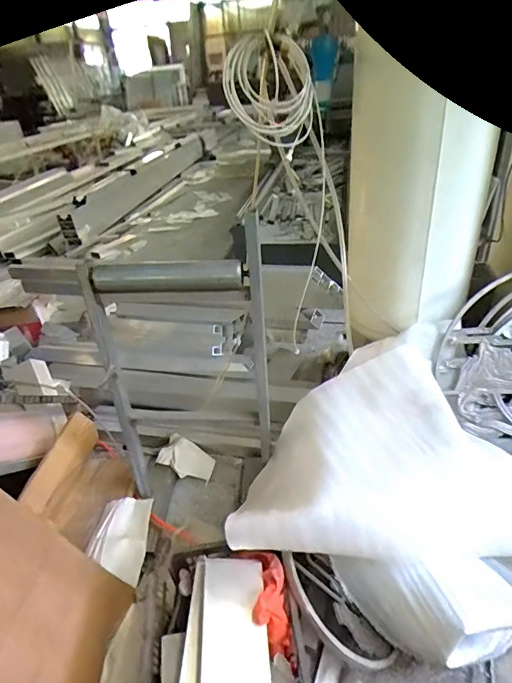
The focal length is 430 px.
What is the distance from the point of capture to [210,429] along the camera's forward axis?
185.1 centimetres

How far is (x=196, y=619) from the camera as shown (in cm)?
104.5

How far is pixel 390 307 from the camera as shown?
5.981 ft

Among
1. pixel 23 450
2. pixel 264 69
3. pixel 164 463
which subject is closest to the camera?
pixel 264 69

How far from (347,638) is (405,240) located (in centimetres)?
134.0

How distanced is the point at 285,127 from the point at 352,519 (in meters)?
1.247

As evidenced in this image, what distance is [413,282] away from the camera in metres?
1.718

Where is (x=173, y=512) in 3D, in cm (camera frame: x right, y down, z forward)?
(-30.9, 64.3, 162.9)

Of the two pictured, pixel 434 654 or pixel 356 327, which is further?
pixel 356 327

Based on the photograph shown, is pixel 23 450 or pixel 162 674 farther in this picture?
pixel 23 450

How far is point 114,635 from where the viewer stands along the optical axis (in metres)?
1.287

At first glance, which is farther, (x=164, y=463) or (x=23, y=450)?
(x=164, y=463)

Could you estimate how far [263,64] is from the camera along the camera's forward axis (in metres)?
1.358

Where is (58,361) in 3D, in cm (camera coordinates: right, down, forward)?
(-99.9, 10.3, 220.0)

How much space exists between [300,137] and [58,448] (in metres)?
1.449

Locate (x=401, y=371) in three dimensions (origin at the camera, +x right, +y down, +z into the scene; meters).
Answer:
(0.472, 0.098, 1.407)

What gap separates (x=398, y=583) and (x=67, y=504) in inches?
45.98

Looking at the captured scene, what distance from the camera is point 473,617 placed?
3.371 ft

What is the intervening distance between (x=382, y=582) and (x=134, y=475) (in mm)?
951

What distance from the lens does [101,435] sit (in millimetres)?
1910

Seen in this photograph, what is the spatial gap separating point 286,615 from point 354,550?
0.783 feet

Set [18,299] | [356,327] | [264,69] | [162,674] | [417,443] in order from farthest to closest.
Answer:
1. [18,299]
2. [356,327]
3. [264,69]
4. [417,443]
5. [162,674]

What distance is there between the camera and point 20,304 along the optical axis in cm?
252.6
